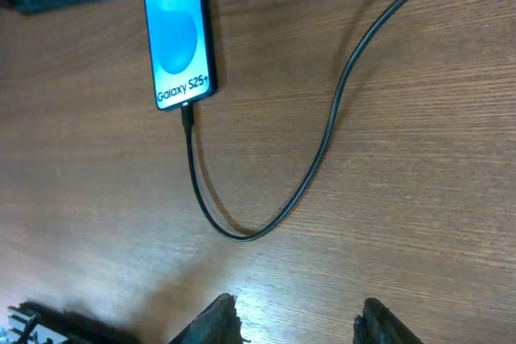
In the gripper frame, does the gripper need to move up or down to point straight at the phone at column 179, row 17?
Move up.

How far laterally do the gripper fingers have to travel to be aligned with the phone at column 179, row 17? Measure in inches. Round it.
Estimate: 4 inches to the left.

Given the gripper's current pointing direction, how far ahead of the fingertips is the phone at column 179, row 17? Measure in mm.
269 millimetres in the pointing direction.

